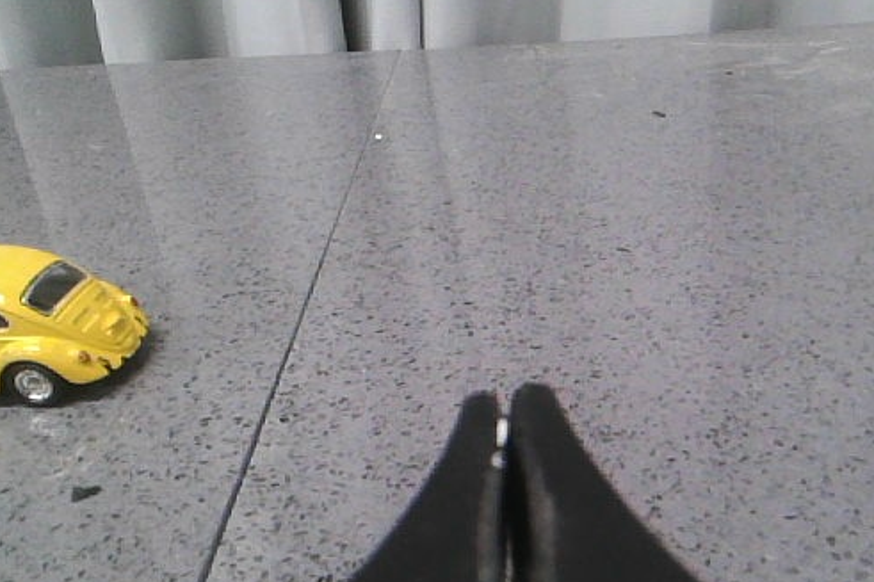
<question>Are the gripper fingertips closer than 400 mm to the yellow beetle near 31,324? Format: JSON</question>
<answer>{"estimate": true}</answer>
